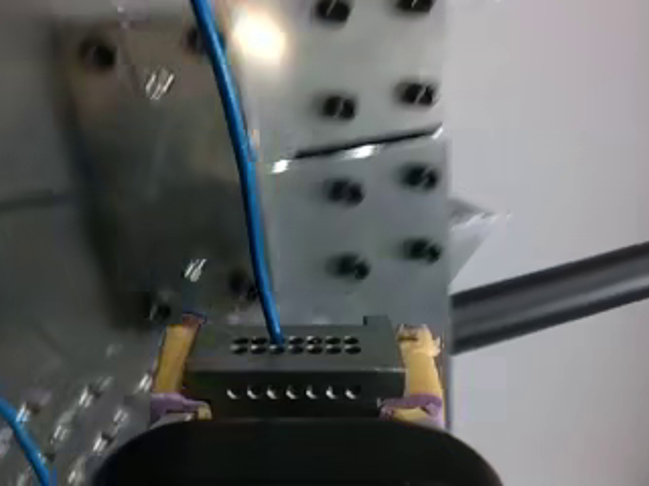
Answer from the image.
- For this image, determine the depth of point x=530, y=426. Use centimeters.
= 29.3
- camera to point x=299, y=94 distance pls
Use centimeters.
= 19.3
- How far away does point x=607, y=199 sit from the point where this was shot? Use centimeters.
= 27.6
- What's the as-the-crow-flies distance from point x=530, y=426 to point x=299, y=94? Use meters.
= 0.197
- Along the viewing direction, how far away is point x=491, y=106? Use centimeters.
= 23.7
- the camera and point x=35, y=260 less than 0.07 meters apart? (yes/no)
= No.
